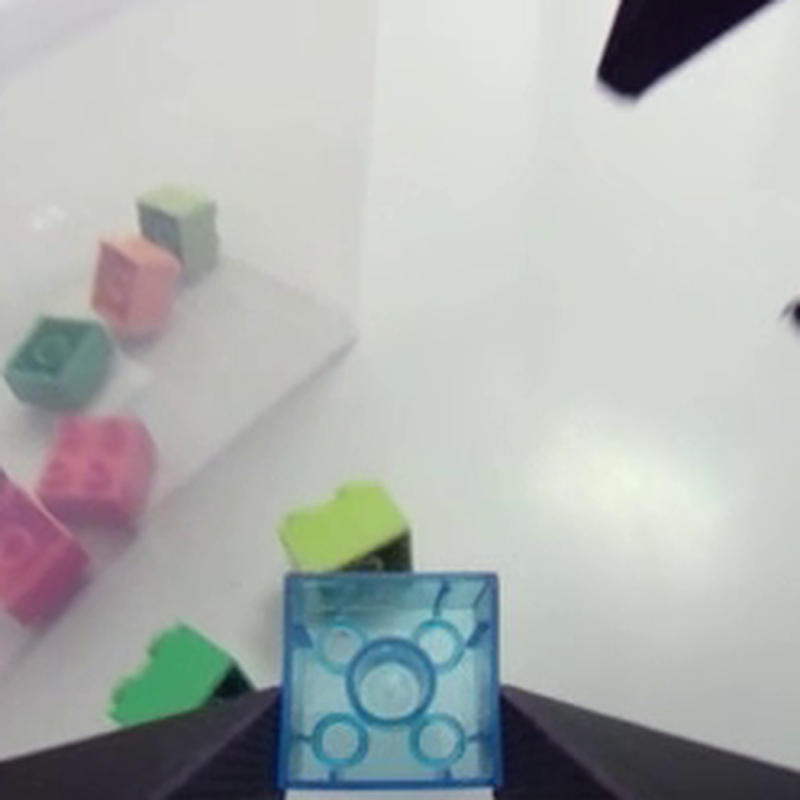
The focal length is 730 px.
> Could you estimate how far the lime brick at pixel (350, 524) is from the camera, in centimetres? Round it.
Approximately 20 centimetres.
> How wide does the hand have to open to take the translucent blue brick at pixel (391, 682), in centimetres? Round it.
Something like 3 centimetres.
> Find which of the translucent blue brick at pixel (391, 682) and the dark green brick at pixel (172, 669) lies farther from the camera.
It would be the dark green brick.
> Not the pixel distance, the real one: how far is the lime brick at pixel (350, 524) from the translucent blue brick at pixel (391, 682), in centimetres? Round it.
Straight line: 9 centimetres.
